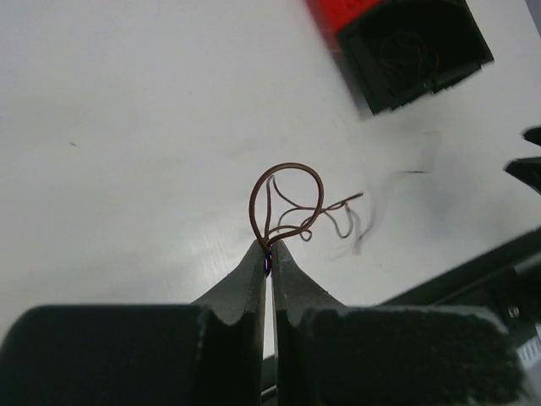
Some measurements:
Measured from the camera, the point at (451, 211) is 47cm away.
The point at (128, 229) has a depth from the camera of 33cm.
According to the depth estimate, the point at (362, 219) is 42cm from the camera.
